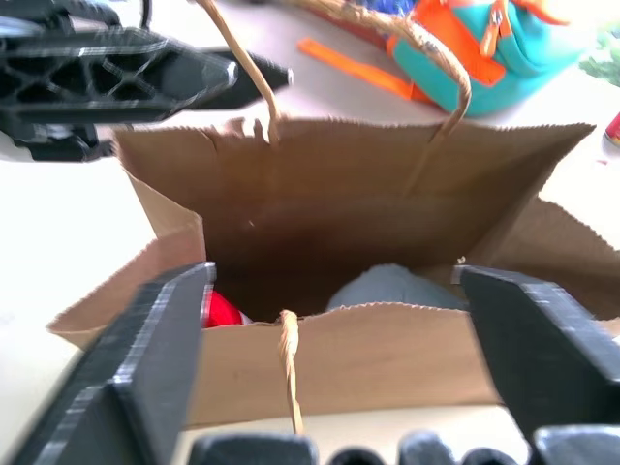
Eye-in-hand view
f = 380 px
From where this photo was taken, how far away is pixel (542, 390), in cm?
6.9 cm.

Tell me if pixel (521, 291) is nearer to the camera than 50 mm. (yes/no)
No.

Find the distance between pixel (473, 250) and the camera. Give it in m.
0.261 m.

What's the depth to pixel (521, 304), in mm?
75 mm.

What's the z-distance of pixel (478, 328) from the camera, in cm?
9.2 cm.

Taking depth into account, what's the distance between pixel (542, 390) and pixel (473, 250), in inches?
8.1 in.

